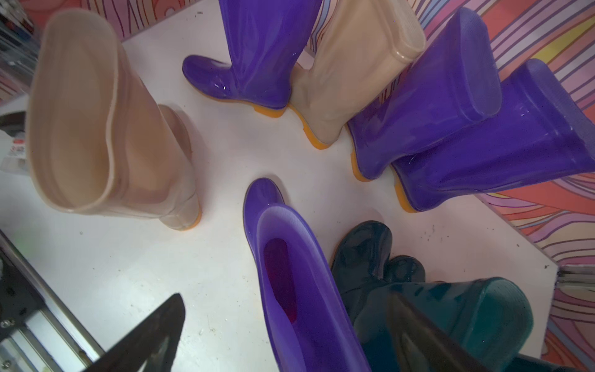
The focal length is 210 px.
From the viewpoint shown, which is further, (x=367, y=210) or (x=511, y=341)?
(x=367, y=210)

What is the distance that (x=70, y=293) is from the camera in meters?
0.331

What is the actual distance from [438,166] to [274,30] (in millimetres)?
349

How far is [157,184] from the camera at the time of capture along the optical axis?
0.659 ft

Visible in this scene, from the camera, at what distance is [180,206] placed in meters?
0.283

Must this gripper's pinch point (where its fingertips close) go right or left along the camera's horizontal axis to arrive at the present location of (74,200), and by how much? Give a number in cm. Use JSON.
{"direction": "left", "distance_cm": 15.1}

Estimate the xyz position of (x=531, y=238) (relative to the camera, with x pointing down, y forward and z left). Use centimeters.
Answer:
(12.5, 53.5, -62.9)

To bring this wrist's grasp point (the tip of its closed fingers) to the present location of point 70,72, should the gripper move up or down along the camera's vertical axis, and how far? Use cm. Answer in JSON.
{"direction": "up", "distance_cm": 13.9}

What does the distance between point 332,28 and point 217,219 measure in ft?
1.197

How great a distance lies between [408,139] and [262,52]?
0.269 m

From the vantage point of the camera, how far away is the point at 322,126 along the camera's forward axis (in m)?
0.433

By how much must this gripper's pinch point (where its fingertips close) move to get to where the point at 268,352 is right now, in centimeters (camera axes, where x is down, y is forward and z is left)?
(21.1, 25.5, 3.2)

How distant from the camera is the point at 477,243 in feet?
1.604

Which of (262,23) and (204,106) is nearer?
(262,23)

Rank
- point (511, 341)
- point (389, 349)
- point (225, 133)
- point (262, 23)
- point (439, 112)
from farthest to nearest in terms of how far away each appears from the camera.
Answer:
point (225, 133) > point (262, 23) > point (439, 112) > point (389, 349) > point (511, 341)

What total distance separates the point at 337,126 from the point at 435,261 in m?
0.352

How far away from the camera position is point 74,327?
31.9 centimetres

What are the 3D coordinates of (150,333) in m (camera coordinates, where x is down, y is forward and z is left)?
(0.047, 0.072, 0.047)

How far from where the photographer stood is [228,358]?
340 millimetres

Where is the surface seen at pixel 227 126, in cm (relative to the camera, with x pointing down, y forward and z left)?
(-12.5, 46.8, 13.4)

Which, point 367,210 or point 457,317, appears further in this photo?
point 367,210

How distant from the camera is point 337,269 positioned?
377 mm

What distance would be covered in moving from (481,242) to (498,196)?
12.9 centimetres

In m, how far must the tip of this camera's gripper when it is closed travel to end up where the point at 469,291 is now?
0.155

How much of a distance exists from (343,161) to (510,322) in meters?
0.374

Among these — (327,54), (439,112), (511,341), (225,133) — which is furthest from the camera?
(225,133)

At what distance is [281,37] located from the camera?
0.323 metres
